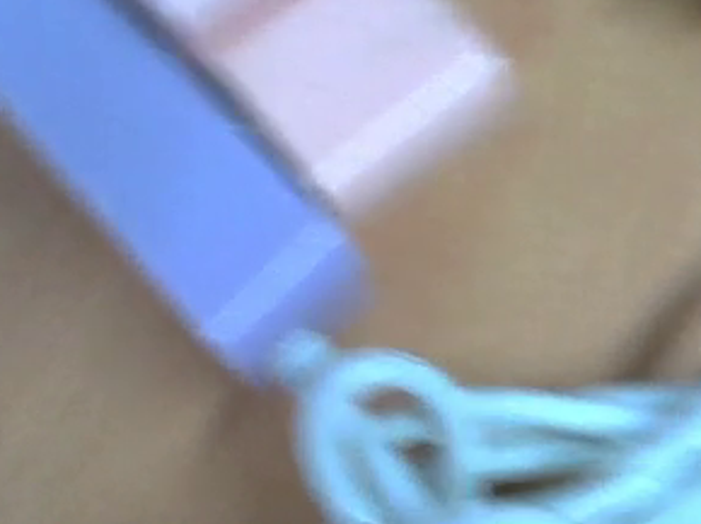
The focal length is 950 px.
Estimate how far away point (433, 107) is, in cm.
17.3
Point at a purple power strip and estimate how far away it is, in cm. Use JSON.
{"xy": [131, 129], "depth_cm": 17.5}
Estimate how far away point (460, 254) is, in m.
0.215
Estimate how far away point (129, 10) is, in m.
0.179
